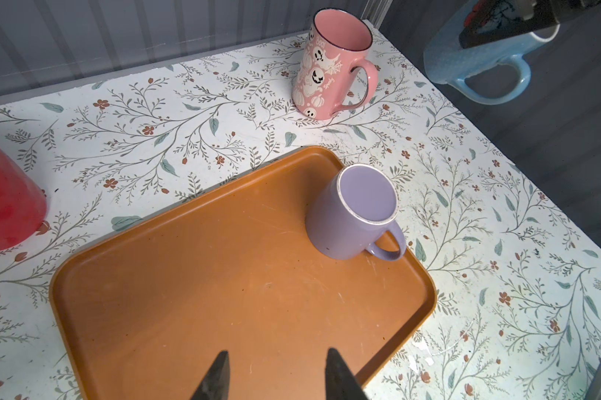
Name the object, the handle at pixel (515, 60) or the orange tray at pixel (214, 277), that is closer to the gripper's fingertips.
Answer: the orange tray
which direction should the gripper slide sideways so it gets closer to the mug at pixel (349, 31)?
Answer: right
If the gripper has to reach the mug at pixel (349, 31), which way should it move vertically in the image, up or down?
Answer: up
